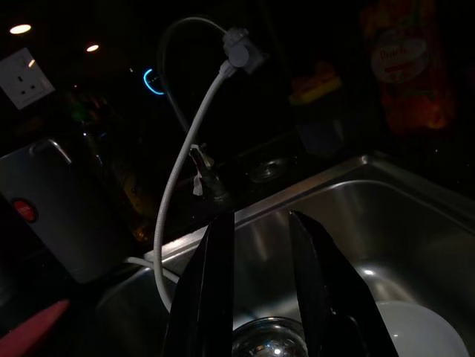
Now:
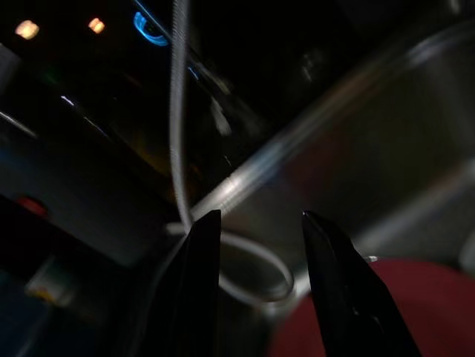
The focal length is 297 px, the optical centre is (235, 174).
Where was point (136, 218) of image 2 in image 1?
[104, 242]
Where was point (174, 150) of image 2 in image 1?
[164, 202]
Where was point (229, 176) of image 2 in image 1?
[192, 233]
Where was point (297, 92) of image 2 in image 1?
[258, 184]
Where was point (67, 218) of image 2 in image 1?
[49, 226]
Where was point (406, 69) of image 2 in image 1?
[330, 195]
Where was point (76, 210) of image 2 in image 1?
[59, 222]
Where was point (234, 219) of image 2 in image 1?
[184, 265]
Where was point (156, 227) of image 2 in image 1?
[117, 254]
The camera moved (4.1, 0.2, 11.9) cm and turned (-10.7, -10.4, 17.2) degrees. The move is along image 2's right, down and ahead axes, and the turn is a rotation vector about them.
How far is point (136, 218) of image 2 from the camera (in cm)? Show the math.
Same point in image 1: (104, 242)
Lens distortion: small
Corrected for the turn = (104, 242) rotated by (10.7, 10.4, -17.2) degrees = (182, 209)
Shift in x = 182 − 136 = 46 px
Pixels from centre = 182 − 235 = -53 px
Depth = (focal length × move right − pixels from centre × move ahead) / shift = (297 × 4.1 − (-53) × 11.9) / 46 = (1217.7 − (-630.7)) / 46 = 1848.4 / 46 = 40.2 cm
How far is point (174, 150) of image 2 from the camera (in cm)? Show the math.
Same point in image 1: (164, 202)
Lens distortion: small
Corrected for the turn = (164, 202) rotated by (10.7, 10.4, -17.2) degrees = (222, 158)
Shift in x = 222 − 174 = 48 px
Pixels from centre = 222 − 235 = -13 px
Depth = (focal length × move right − pixels from centre × move ahead) / shift = (297 × 4.1 − (-13) × 11.9) / 48 = (1217.7 − (-154.7)) / 48 = 1372.4 / 48 = 28.6 cm
